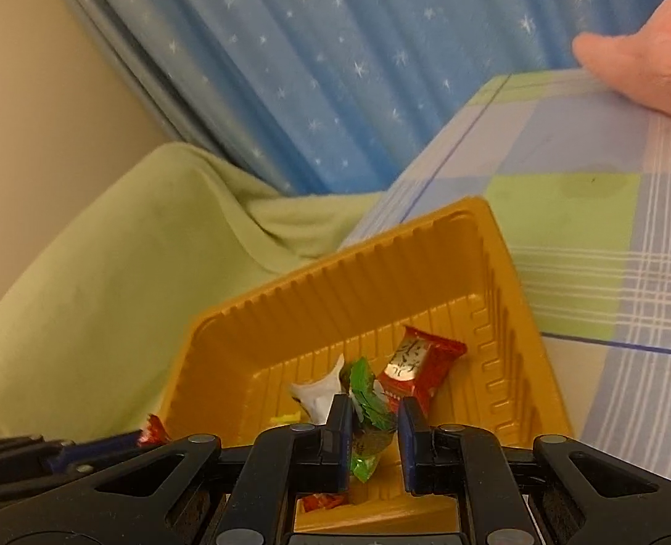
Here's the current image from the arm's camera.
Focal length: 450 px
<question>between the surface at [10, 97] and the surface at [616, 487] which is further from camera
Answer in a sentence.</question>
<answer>I think the surface at [10, 97].</answer>
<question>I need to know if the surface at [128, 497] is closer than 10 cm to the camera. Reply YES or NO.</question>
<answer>YES</answer>
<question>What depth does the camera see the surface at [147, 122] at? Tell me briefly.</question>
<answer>Roughly 133.6 cm from the viewpoint.</answer>
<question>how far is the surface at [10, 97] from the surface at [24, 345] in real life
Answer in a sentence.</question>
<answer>They're about 72.7 cm apart.</answer>
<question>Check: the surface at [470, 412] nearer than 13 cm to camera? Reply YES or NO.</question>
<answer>NO</answer>
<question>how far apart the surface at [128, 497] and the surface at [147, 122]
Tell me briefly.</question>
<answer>Straight line: 148.5 cm.</answer>
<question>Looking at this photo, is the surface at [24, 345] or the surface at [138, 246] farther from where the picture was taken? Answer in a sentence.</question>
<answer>The surface at [138, 246] is the farther one.</answer>
